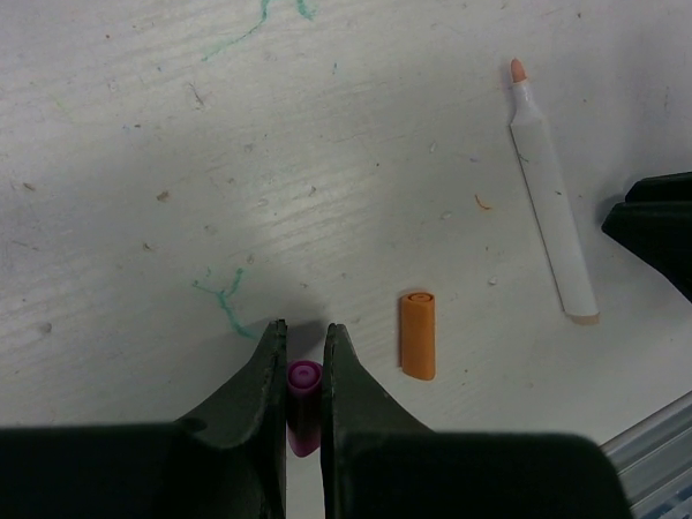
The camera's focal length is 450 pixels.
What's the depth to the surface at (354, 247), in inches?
6.0

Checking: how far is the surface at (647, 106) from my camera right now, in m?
0.180

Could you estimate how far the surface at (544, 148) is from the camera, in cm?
15.8

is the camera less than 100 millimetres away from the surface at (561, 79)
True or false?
false

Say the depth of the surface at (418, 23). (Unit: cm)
14.0

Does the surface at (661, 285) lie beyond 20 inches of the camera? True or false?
false

